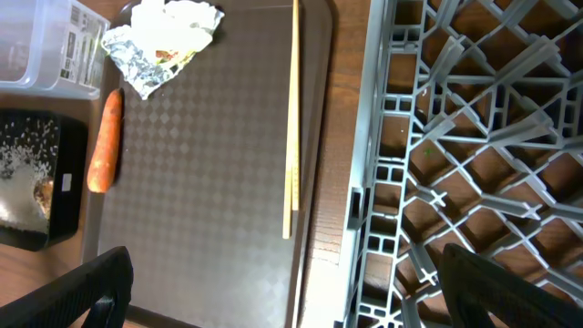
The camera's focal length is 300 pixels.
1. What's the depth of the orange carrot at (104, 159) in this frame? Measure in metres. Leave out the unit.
0.371
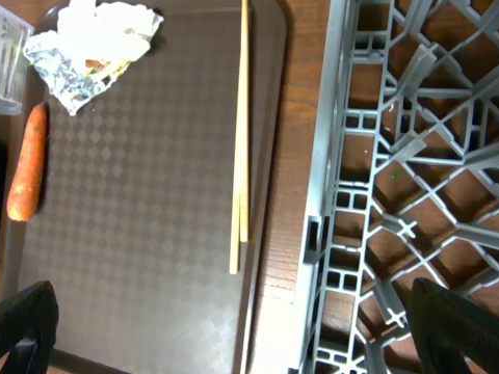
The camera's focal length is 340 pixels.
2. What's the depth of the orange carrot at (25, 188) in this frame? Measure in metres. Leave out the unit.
0.370
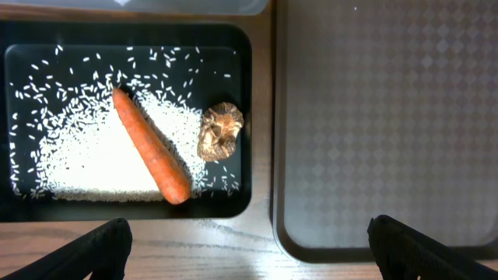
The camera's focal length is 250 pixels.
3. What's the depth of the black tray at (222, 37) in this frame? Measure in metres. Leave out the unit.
0.265
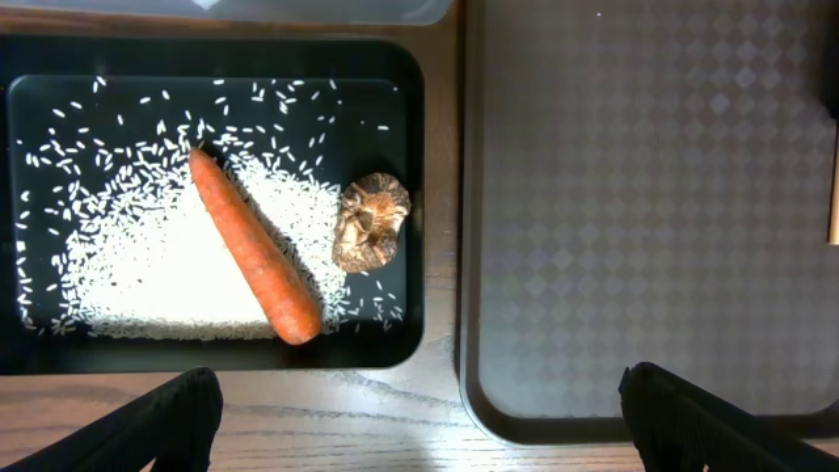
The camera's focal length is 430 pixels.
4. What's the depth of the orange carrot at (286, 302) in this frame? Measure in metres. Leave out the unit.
0.253
